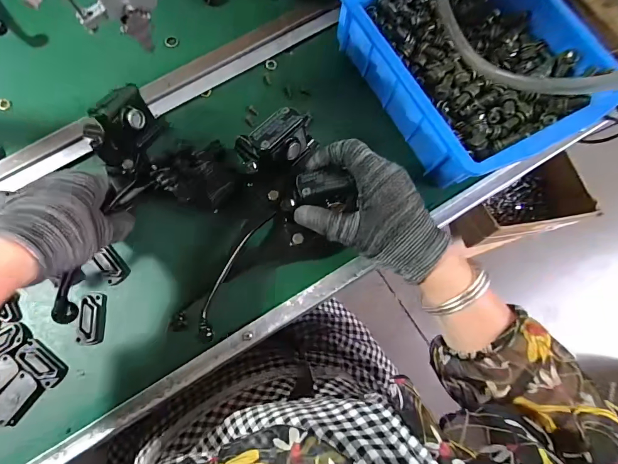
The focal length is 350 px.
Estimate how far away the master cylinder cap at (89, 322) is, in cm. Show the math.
Edge pixels: (93, 294), (89, 345)
True size: about 5.0 cm
Apparent size = sqrt((93 - 89)^2 + (345 - 294)^2) = 51 px
Distance from the camera = focal length * true size / apparent size = 350 * 5.0 / 51 = 34.3 cm
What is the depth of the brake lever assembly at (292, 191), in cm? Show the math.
Edge pixels: (198, 323), (354, 180)
True size: about 19.1 cm
Apparent size = sqrt((354 - 198)^2 + (323 - 180)^2) = 212 px
Distance from the camera = focal length * true size / apparent size = 350 * 19.1 / 212 = 31.5 cm
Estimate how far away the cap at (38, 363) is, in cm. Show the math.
Edge pixels: (22, 345), (61, 382)
True size: about 5.1 cm
Apparent size = sqrt((61 - 22)^2 + (382 - 345)^2) = 54 px
Distance from the camera = focal length * true size / apparent size = 350 * 5.1 / 54 = 33.1 cm
